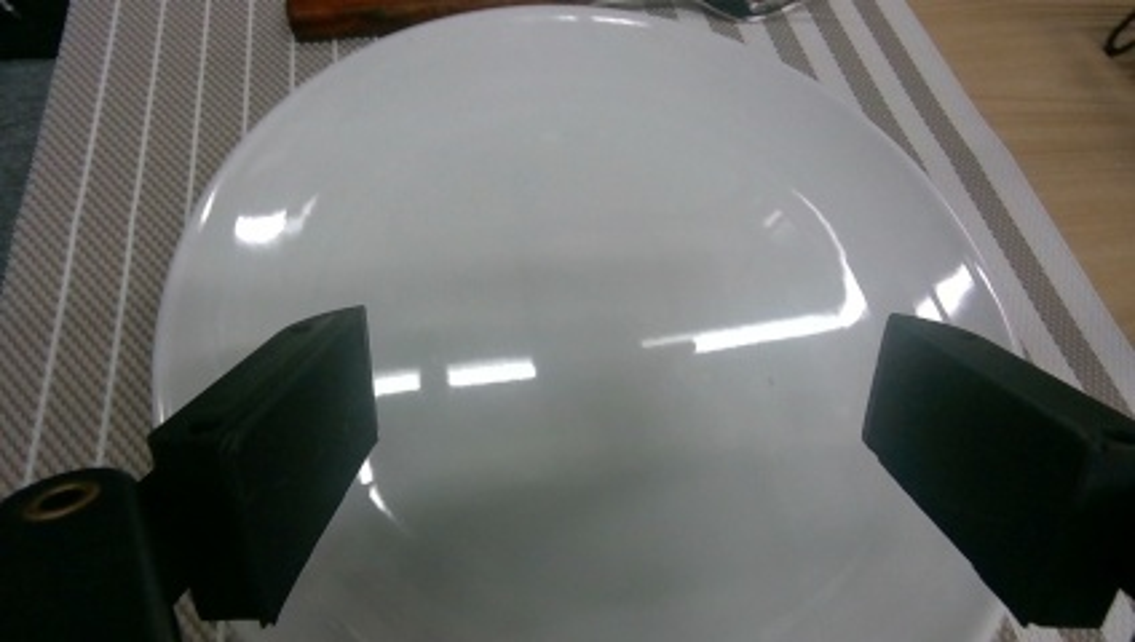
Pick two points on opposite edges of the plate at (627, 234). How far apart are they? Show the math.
Physical size ≈ 20.1 cm
Opposite edges: (159, 325), (1005, 325)
Size in pixels = 1005 − 159 = 846 px
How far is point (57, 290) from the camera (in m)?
0.139
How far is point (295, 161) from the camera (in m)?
0.146
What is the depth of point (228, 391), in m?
0.069
